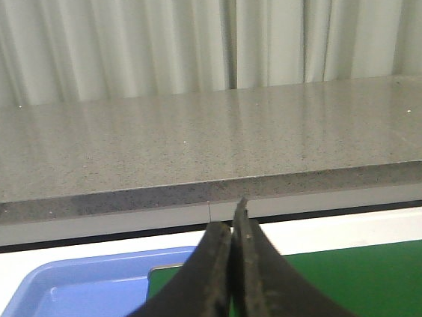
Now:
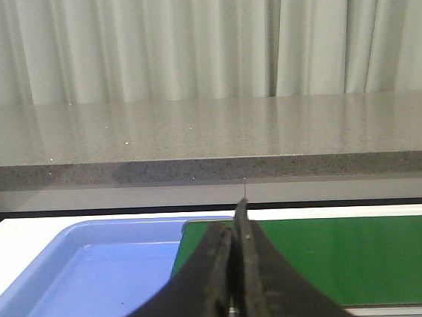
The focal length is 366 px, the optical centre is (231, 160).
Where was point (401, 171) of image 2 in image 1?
[357, 185]
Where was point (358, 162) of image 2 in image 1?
[316, 179]
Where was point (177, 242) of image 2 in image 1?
[145, 277]
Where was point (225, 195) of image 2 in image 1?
[190, 218]
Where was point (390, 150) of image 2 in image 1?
[346, 166]
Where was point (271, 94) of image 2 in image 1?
[231, 86]
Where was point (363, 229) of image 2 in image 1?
[321, 267]
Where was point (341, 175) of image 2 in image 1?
[301, 192]
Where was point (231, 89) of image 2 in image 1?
[191, 83]
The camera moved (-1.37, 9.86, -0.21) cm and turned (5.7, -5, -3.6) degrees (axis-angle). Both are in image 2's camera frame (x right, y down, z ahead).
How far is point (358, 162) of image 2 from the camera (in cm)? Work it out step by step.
In image 1: (316, 179)
Lens distortion: small
Corrected for the turn = (316, 179) rotated by (-5.7, 5, 3.6) degrees = (349, 223)
Parallax in y = 223 - 162 = 61 px
Pixels from centre = 223 - 160 = 63 px
Depth = (focal length × move down - pixels from centre × move ahead) / parallax = (366 × 9.86 - 63 × (-0.21)) / 61 = (3608.76 - (-13.23)) / 61 = 3621.99 / 61 = 59.4 cm
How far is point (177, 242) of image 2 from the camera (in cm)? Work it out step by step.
In image 1: (145, 277)
Lens distortion: small
Corrected for the turn = (145, 277) rotated by (-5.7, 5, 3.6) degrees = (167, 311)
Parallax in y = 311 - 242 = 69 px
Pixels from centre = 311 - 160 = 151 px
Depth = (focal length × move down - pixels from centre × move ahead) / parallax = (366 × 9.86 - 151 × (-0.21)) / 69 = (3608.76 - (-31.71)) / 69 = 3640.47 / 69 = 52.8 cm
